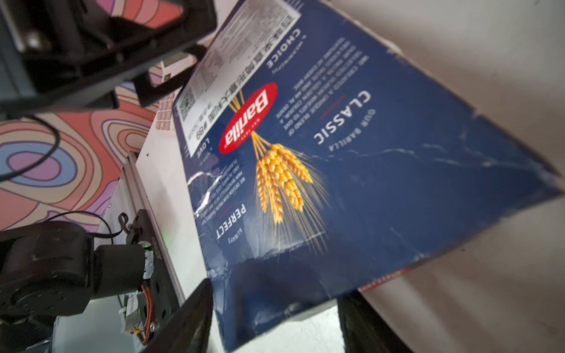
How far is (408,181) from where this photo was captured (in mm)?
70

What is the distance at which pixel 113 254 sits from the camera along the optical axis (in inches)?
10.18

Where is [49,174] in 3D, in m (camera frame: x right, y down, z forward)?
(-0.468, -0.004, 0.413)

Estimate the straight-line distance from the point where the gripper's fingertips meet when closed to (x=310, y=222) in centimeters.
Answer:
3.6

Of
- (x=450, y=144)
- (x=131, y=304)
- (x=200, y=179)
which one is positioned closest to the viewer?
(x=450, y=144)

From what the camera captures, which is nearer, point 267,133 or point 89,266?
point 267,133

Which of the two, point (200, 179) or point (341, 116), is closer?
point (341, 116)

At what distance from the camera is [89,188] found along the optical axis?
470 mm

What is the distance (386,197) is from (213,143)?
0.113m

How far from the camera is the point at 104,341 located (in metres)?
0.346

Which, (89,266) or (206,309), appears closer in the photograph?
(206,309)

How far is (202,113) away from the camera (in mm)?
159

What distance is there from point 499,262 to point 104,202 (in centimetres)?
67.7

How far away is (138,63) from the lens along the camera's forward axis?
9.3cm

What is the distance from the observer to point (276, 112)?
11.3 centimetres

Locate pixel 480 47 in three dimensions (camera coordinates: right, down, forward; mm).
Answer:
(125, -72, 119)

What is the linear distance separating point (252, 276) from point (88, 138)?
1.707 ft

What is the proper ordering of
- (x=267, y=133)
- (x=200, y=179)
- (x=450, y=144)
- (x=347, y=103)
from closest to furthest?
(x=450, y=144) → (x=347, y=103) → (x=267, y=133) → (x=200, y=179)

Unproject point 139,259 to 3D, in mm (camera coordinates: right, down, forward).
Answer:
(-188, 110, 277)

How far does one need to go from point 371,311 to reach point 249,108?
114 mm

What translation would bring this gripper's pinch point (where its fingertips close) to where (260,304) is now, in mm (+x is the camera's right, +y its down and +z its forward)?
(-7, 4, -5)

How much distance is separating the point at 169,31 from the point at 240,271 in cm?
11.6

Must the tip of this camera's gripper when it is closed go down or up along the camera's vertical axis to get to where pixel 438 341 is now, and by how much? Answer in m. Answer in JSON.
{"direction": "down", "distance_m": 0.030}

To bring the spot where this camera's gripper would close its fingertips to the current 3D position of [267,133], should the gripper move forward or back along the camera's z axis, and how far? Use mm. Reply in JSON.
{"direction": "forward", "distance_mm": 19}

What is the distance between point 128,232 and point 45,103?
0.332 metres

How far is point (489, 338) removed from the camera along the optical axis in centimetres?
9.4

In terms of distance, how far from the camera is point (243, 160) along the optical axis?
0.120 metres
